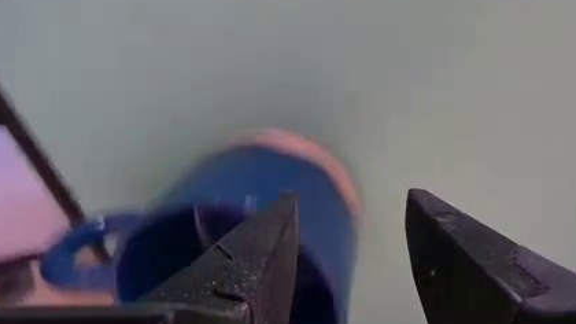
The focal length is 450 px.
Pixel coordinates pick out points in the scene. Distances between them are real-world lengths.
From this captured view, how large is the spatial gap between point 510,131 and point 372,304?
135 millimetres

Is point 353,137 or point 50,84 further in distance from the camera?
point 50,84

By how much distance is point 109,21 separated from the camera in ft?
0.829

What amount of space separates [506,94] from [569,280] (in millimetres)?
174

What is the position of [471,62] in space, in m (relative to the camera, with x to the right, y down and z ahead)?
(0.091, -0.049, 0.213)

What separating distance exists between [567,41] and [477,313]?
182 millimetres

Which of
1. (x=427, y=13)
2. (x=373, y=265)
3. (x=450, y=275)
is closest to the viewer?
(x=450, y=275)

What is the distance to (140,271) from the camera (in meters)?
0.229

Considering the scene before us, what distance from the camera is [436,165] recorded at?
0.779 ft

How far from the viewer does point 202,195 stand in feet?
0.657

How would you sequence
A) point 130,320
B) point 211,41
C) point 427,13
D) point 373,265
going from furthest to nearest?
point 373,265, point 211,41, point 427,13, point 130,320

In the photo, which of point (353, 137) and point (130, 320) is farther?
point (353, 137)

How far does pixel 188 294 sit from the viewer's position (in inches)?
2.42

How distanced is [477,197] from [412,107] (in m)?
0.062

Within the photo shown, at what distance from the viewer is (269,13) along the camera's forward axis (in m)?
0.229

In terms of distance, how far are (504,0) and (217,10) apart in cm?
14.3

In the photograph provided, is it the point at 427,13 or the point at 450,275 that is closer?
the point at 450,275

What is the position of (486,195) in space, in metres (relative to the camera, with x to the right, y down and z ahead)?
(0.108, 0.018, 0.237)

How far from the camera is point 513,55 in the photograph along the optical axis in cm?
20.7

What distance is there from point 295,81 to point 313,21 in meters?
0.033

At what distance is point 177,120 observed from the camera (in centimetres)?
26.5

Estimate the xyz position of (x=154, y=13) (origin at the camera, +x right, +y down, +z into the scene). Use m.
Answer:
(-0.072, -0.081, 0.244)

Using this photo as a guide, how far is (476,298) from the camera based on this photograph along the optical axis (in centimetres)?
7.1
